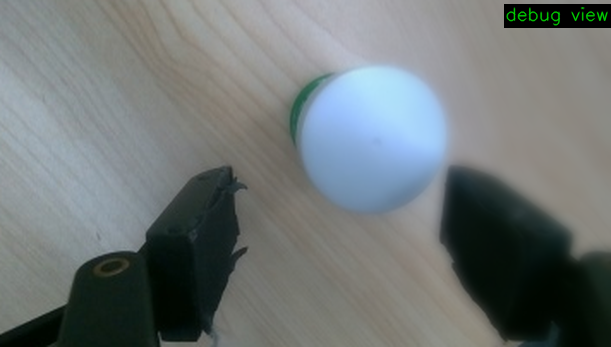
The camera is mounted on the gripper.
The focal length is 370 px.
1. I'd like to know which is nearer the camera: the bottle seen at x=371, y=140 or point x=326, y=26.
The bottle seen at x=371, y=140
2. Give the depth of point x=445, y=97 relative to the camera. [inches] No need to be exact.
6 inches
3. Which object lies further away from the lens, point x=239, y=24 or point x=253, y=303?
Point x=253, y=303
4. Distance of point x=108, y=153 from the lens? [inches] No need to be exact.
6 inches
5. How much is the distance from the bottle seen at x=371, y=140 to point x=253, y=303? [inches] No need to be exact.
4 inches
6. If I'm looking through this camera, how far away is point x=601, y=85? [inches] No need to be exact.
6 inches
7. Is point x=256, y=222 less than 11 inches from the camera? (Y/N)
Y
